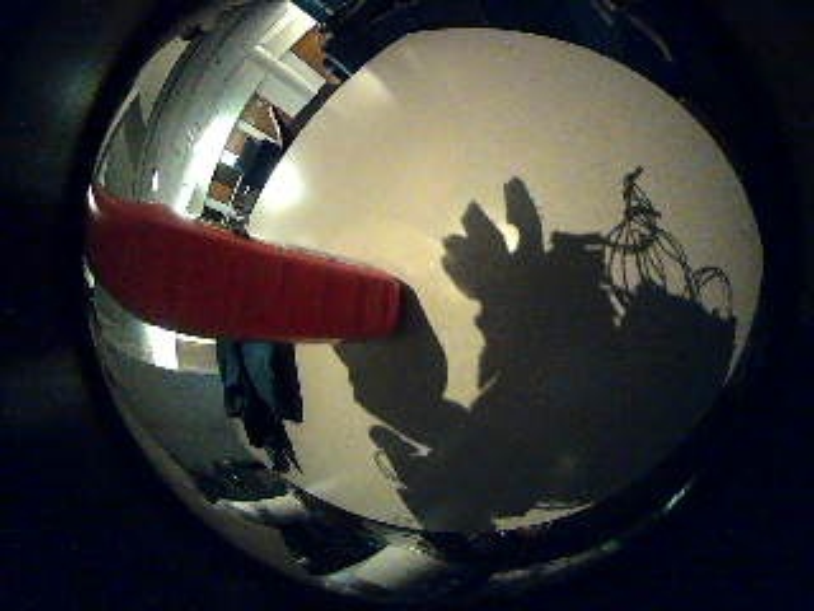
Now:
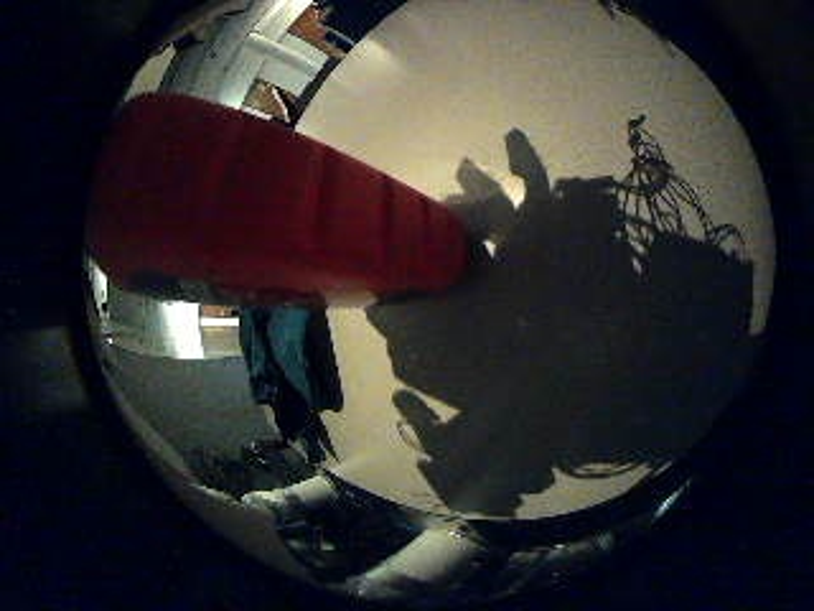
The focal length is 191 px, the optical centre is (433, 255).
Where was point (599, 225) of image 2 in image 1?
moved
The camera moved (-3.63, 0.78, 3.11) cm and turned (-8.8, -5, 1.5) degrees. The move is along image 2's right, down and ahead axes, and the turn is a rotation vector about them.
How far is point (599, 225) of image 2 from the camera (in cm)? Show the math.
In image 1: it moved, so can't triangulate
Depth by eye ≈ 7.0 cm
